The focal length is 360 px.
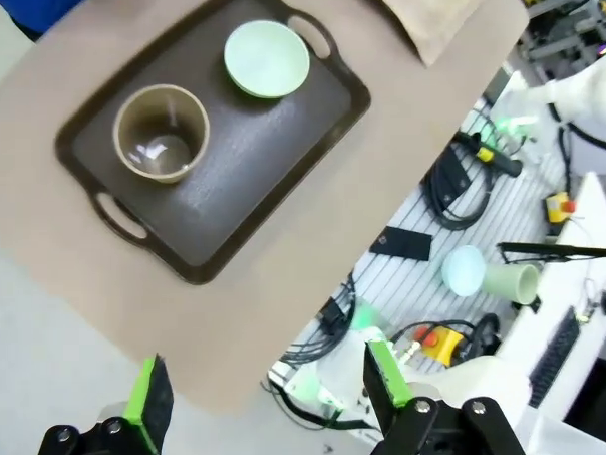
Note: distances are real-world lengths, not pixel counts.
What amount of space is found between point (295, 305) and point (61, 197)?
365 millimetres

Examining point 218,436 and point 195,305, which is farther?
point 218,436

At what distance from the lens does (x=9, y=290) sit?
1036mm

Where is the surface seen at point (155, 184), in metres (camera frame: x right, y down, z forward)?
(-0.194, -0.058, 0.451)

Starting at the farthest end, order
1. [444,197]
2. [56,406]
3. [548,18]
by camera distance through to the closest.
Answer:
1. [548,18]
2. [56,406]
3. [444,197]

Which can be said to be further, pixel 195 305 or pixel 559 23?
pixel 559 23

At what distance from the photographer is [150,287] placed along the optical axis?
1.490 ft

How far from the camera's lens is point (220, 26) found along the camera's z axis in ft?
1.55

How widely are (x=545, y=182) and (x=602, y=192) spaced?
0.32 meters

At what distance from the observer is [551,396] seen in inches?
34.65

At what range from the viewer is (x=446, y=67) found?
619 mm

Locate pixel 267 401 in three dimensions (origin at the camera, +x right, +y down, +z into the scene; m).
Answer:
(-0.139, 0.683, 1.320)

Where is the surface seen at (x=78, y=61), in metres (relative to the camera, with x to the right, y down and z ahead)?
(-0.314, -0.237, 0.408)

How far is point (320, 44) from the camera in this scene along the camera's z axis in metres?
0.53

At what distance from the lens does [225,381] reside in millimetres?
489

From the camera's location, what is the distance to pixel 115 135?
0.29 metres

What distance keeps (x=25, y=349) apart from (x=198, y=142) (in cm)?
126.3

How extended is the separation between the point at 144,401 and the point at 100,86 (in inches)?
17.14

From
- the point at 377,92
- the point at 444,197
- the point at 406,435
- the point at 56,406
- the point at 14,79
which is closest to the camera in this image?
the point at 406,435

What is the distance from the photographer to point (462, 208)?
80.9 centimetres

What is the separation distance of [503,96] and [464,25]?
0.30 meters

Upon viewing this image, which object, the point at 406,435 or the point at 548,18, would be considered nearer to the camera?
the point at 406,435

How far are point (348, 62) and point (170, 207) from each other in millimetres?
357
